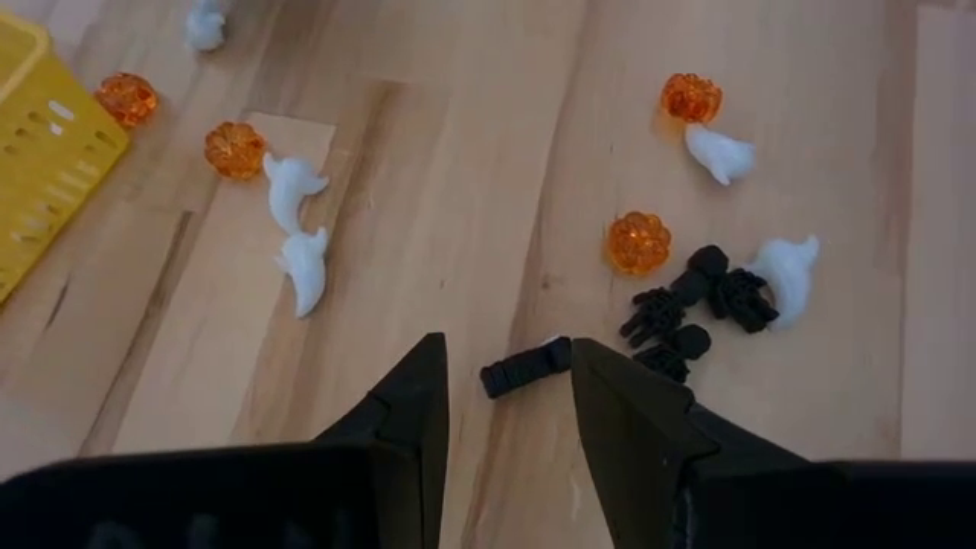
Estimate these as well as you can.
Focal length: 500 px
> On which side of the orange bead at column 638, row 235 does the gripper appear in the picture, right or left?
Left.
> From the camera's view, to reach the orange bead, which way must the yellow bin at column 63, row 138 travel horizontally?
Right.
> Looking at this image, is the small white ghost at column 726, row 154 placed to the right or the left of the yellow bin at column 63, row 138?
Right.
> In the camera image, is the orange bead up or down from the yellow bin at column 63, row 138?
Down.
